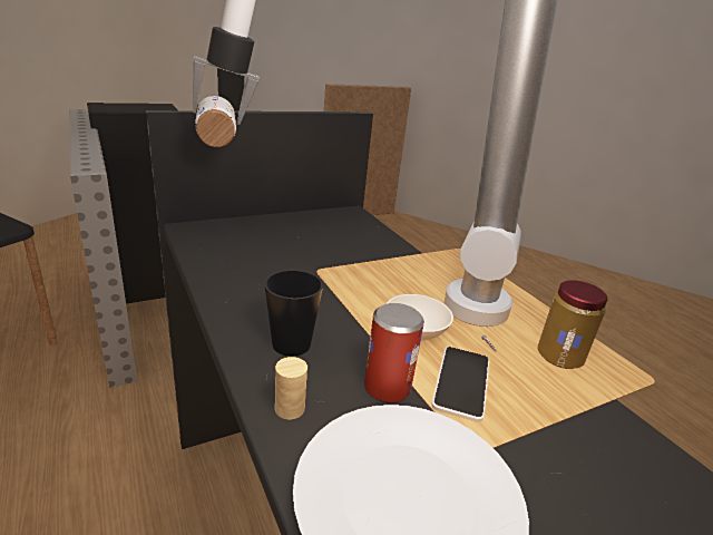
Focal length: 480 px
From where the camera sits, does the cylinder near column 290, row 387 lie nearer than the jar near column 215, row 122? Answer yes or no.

Yes.

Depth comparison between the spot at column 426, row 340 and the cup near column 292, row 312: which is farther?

spot at column 426, row 340

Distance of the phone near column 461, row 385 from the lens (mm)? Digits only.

677

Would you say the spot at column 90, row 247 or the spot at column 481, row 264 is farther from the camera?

spot at column 90, row 247

